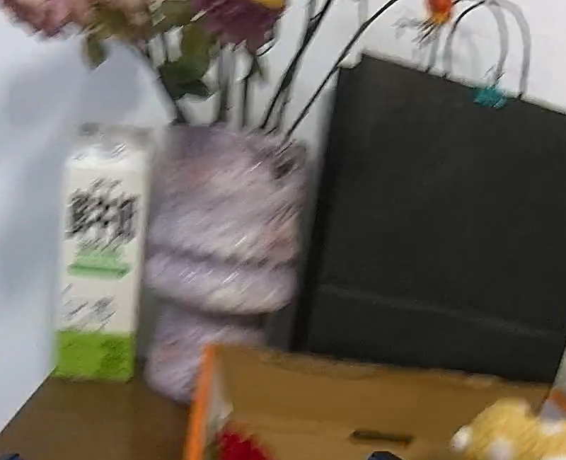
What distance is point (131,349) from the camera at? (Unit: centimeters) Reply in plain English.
Point (131,349) is at a depth of 46.6 cm.
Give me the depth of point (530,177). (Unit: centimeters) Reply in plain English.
The distance between the lens and point (530,177) is 44.2 cm.
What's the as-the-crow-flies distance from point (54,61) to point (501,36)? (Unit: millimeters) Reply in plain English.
In the real scene, point (54,61) and point (501,36) are separated by 485 mm, point to point.
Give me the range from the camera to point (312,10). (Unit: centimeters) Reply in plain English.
Along the camera's viewing axis, point (312,10) is 37.2 cm out.
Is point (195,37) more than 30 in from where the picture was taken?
No.
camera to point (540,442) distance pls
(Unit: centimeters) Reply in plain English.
Point (540,442) sits 31.3 cm from the camera.
